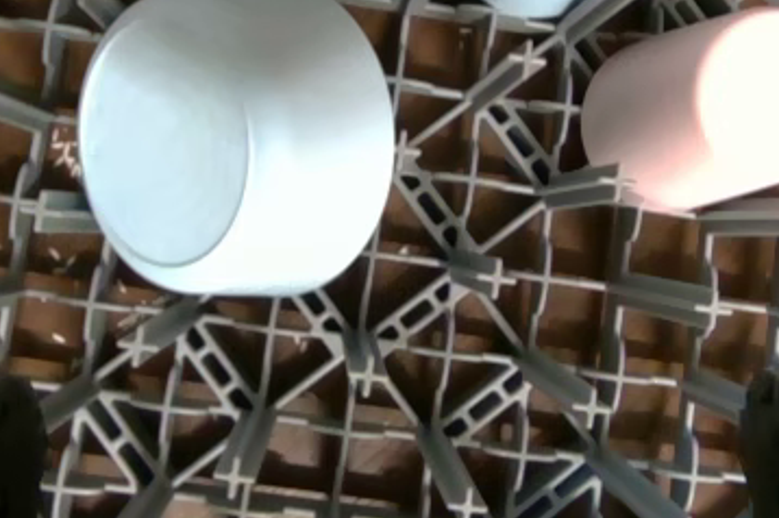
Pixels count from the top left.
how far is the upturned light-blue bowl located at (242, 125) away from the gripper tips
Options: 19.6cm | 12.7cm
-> 12.7cm
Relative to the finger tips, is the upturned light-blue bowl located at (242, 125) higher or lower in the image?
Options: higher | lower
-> higher
